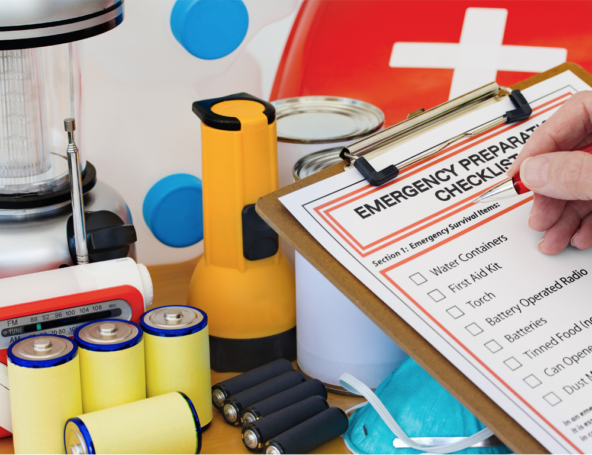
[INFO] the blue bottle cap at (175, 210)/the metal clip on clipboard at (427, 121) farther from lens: The blue bottle cap.
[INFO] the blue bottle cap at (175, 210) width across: 5 centimetres.
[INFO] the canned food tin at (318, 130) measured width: 7 centimetres.
